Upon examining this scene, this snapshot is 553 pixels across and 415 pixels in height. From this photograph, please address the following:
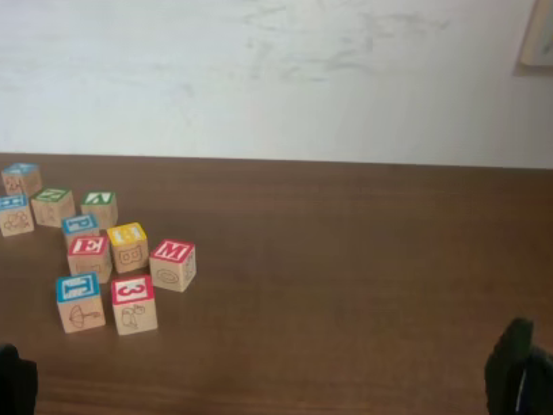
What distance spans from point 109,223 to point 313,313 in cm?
22.5

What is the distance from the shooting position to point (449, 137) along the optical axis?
2.054ft

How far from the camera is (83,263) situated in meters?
0.359

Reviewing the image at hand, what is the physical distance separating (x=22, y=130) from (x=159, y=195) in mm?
249

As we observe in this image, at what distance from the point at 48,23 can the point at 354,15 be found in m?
0.380

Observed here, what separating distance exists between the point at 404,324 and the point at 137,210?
302 millimetres

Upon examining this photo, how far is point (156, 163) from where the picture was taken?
60.1 centimetres

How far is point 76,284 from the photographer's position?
32.2cm

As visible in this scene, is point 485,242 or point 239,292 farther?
point 485,242

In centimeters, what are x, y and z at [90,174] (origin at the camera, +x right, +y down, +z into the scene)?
(-24.5, -4.4, 56.0)

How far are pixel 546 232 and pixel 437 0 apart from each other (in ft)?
0.966

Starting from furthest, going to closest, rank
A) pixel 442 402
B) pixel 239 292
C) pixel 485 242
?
1. pixel 485 242
2. pixel 239 292
3. pixel 442 402

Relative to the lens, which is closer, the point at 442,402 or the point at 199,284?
the point at 442,402

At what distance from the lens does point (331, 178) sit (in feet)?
1.932

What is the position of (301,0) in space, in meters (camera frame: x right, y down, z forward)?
(0.029, -0.249, 0.533)

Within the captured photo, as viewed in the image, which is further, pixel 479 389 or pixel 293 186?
pixel 293 186

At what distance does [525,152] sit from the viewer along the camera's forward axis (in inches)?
25.29

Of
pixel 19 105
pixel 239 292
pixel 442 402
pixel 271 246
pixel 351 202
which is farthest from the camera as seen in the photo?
pixel 19 105

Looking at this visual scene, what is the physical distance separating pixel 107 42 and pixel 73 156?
168 mm

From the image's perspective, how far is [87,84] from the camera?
1.856ft

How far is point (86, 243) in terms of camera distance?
368mm

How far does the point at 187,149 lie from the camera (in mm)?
617

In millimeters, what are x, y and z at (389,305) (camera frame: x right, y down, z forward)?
(93, 81, 372)
